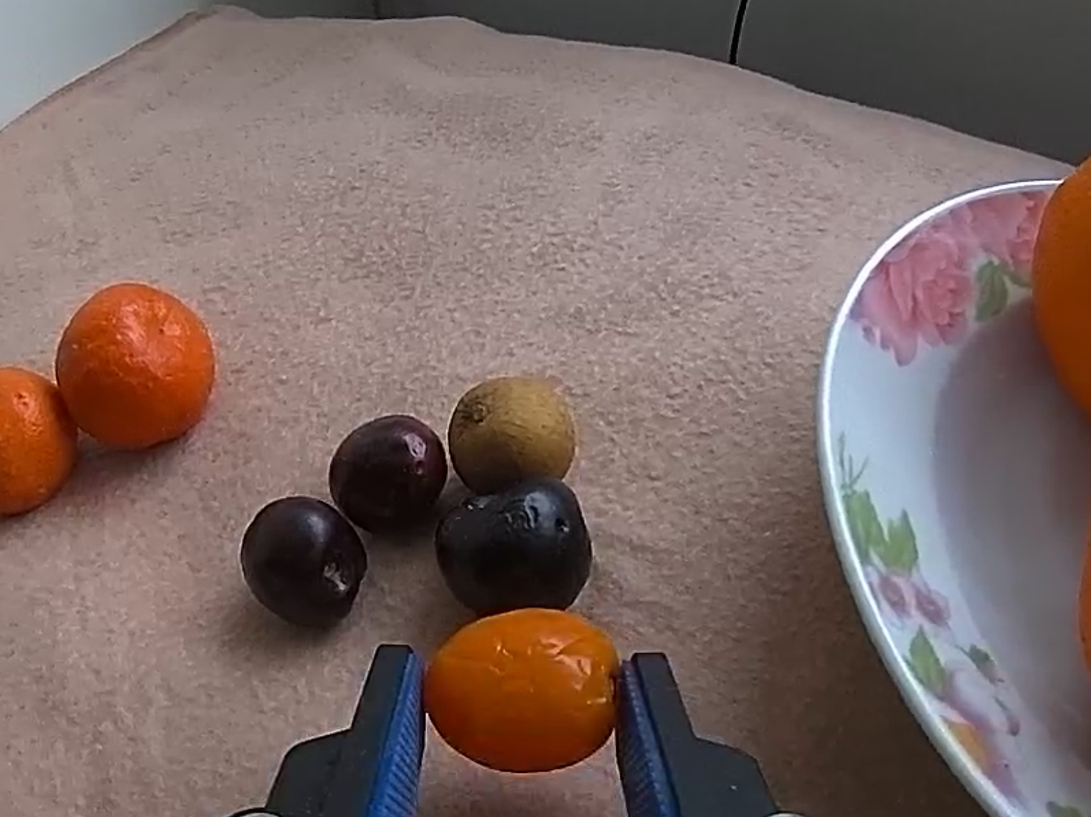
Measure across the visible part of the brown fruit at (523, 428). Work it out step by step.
Actual span ≈ 2.5 cm
Opposite edges: (448, 444), (574, 418)
Span in the image = √((574 - 448)² + (444 - 418)²) = 129 px
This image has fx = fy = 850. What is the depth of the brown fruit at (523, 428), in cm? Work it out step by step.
Distance from the camera = focal length · actual span / span in the image = 850 · 2.5 / 129 = 16.5 cm
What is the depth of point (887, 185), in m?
0.224
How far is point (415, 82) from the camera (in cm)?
29.5
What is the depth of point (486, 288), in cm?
21.6
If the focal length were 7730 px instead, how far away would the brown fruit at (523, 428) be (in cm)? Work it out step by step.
Distance from the camera = focal length · actual span / span in the image = 7730 · 2.5 / 129 = 149.8 cm
